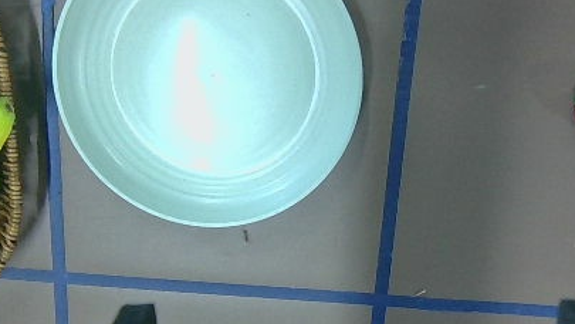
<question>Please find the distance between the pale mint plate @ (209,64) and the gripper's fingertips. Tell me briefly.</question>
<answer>About 305 millimetres straight-line.</answer>
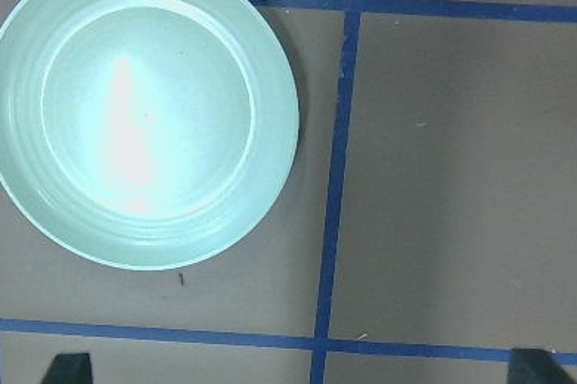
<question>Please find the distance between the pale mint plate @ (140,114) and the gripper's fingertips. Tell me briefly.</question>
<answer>About 313 millimetres straight-line.</answer>
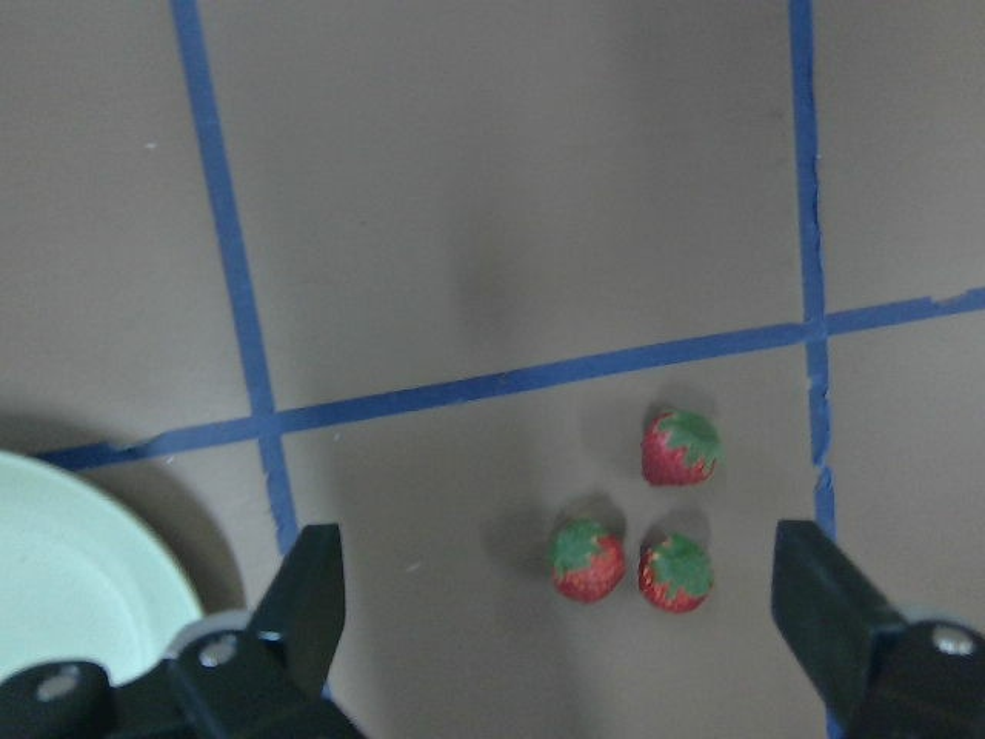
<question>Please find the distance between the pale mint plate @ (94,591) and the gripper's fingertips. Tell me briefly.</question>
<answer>About 233 millimetres straight-line.</answer>
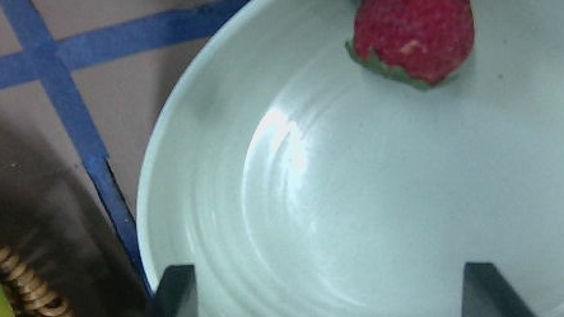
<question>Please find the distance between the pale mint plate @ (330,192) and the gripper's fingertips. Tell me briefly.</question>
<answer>About 46 millimetres straight-line.</answer>
